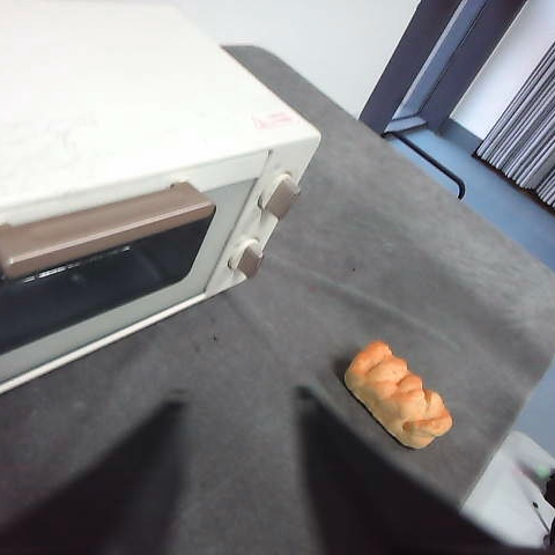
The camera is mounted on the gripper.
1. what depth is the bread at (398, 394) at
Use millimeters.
493 mm
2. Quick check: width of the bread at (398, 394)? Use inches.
2.3 in
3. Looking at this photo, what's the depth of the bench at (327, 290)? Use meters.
0.624 m
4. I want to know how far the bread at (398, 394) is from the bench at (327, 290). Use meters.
0.167 m
